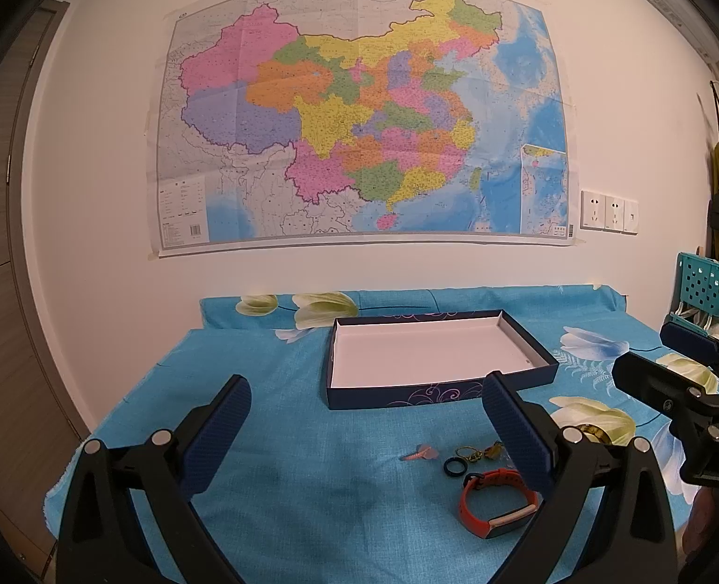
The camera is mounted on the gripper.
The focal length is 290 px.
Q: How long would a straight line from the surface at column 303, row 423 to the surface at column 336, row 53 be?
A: roughly 61.0 centimetres
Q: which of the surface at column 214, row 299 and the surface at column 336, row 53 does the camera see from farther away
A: the surface at column 214, row 299
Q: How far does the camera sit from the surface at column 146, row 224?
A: roughly 51.4 centimetres
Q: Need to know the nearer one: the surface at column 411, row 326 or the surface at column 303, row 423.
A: the surface at column 303, row 423
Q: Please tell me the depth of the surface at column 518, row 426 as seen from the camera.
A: roughly 7.5 centimetres
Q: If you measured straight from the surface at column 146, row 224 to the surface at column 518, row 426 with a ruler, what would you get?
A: roughly 72.2 centimetres
